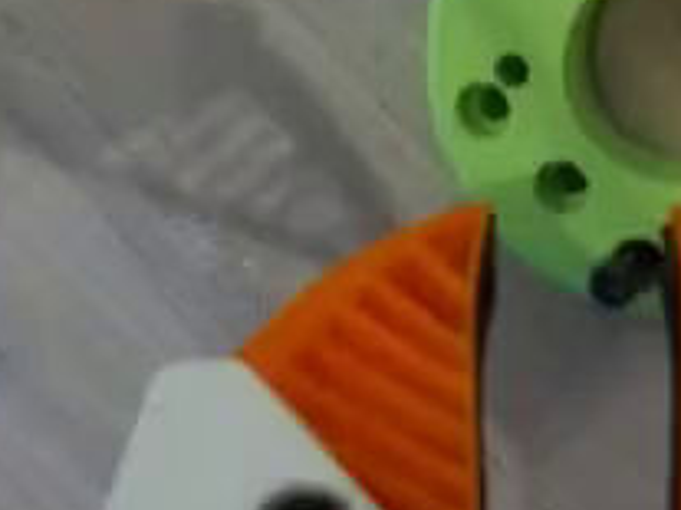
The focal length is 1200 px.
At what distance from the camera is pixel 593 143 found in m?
0.205

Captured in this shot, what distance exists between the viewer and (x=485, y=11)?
205 mm

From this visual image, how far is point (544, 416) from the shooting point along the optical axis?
239 millimetres

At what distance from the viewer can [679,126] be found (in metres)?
0.213

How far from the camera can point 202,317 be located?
265mm

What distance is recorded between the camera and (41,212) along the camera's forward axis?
0.898ft

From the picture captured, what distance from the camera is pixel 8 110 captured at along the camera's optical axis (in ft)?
0.888

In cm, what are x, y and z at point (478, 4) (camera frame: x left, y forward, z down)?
(-2.4, 20.5, -4.3)

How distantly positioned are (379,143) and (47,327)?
0.091m

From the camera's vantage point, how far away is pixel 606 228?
211mm

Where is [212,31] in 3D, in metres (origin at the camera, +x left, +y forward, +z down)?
(0.025, 0.247, -0.045)

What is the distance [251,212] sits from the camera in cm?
25.4

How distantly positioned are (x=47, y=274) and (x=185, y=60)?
6.0cm

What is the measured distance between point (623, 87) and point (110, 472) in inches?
5.74

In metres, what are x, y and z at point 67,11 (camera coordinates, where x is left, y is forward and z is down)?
(0.055, 0.259, -0.050)
